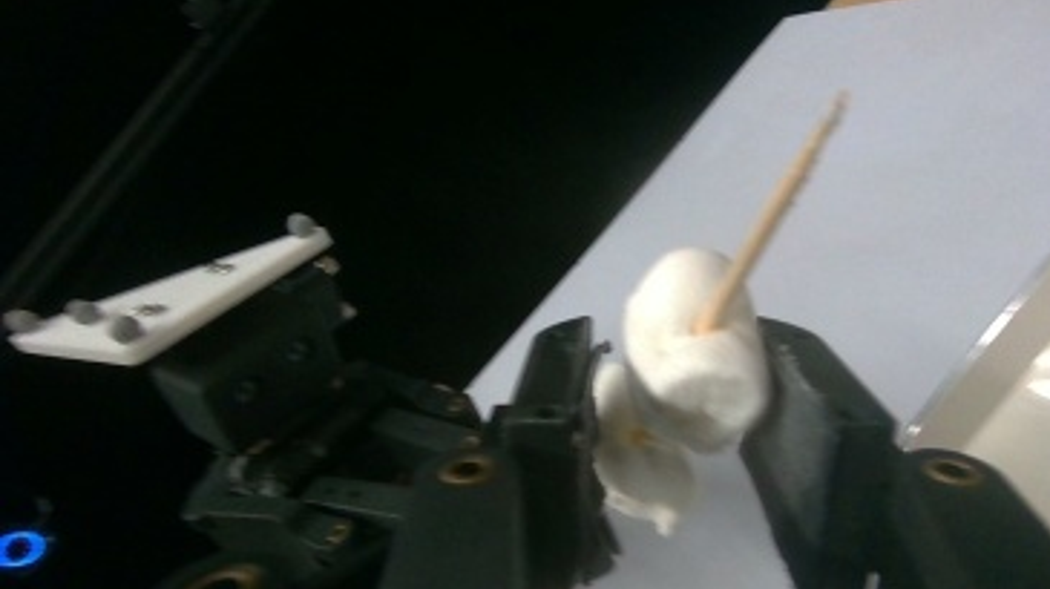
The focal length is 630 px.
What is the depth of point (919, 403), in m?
0.221
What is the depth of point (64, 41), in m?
0.778
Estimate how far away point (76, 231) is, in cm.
81.8
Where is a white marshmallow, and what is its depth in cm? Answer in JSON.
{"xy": [700, 377], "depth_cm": 8.9}
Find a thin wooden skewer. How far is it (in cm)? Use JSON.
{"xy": [709, 317], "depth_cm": 9.2}
